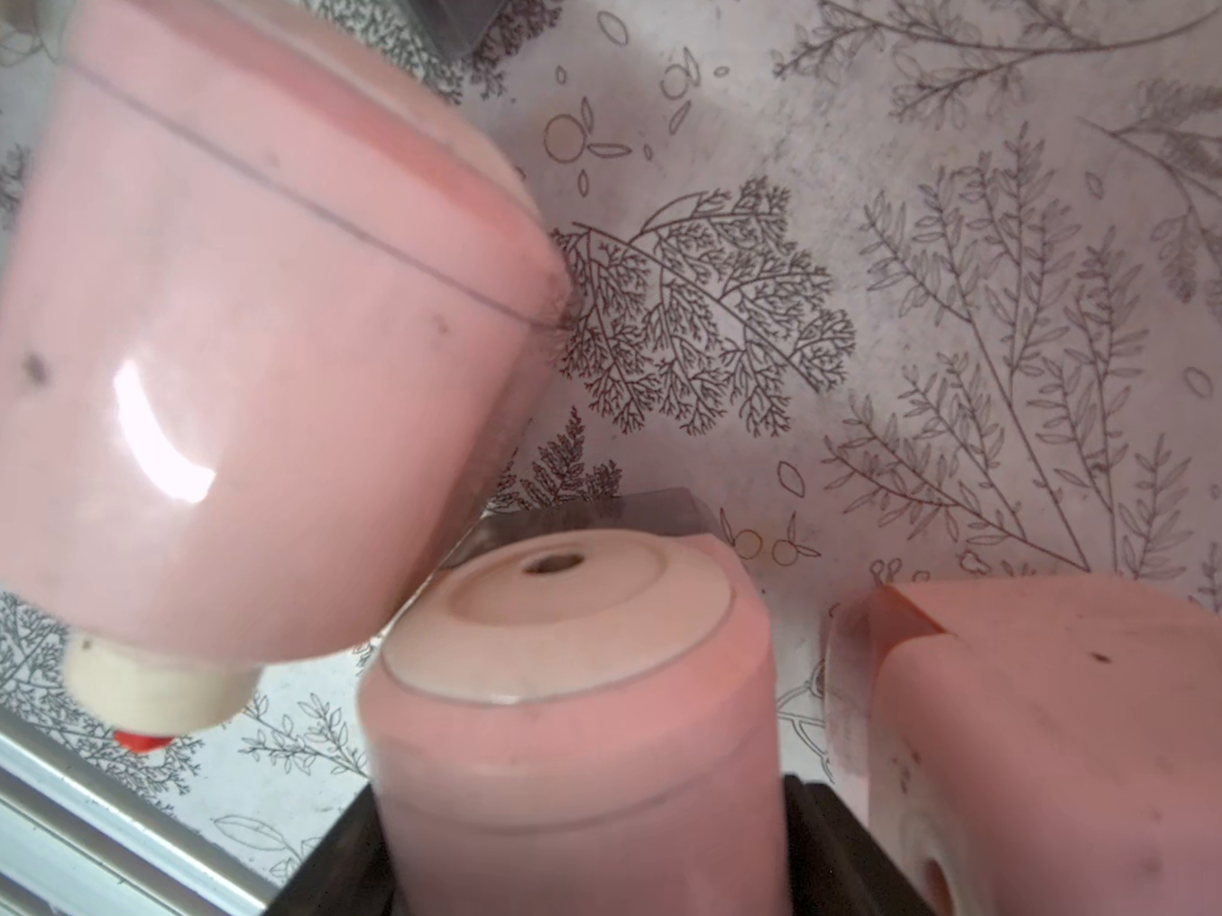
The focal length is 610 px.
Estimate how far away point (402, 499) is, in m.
0.070
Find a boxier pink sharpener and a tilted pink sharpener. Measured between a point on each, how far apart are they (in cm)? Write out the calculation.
Boxier pink sharpener: pixel (1138, 792), depth: about 7.4 cm
Tilted pink sharpener: pixel (246, 323), depth: about 5.6 cm
Gap across the image: about 11.1 cm
Depth gap = 7.4 - 5.6 = 1.8 cm
Distance = sqrt(gap across the image^2 + depth gap^2) = sqrt(11.1^2 + 1.8^2) = 11.2 cm
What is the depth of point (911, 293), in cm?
13.5
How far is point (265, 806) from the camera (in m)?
0.167
